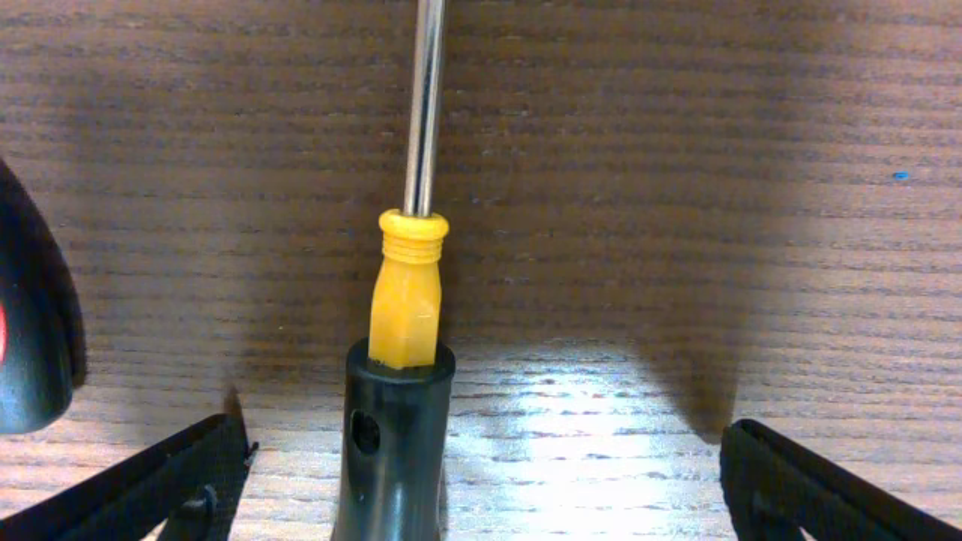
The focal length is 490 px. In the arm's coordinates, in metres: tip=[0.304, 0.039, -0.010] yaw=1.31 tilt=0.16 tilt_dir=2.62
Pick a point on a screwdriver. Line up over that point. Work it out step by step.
Screwdriver: pixel (399, 361)
Where the gripper would land: (480, 433)
Gap right in the image: about -0.014 m
Gap up in the image: about 0.024 m
Image right, in the arm's axes = (cos(yaw), sin(yaw)) = (cos(1.31), sin(1.31)) = (0.258, 0.966)
Image up, in the arm's axes = (-sin(yaw), cos(yaw)) = (-0.966, 0.258)
Move = gap right * image right + gap up * image up = -0.014 * (0.258, 0.966) + 0.024 * (-0.966, 0.258) = (-0.027, -0.007) m
New position = tip + move = (0.304, 0.039) + (-0.027, -0.007) = (0.277, 0.032) m
Distance to move = sqrt((-0.027)^2 + (-0.007)^2) = 0.028 m
Lined up to begin with (within 0.02 m)? 0.028 >= 0.02, so no
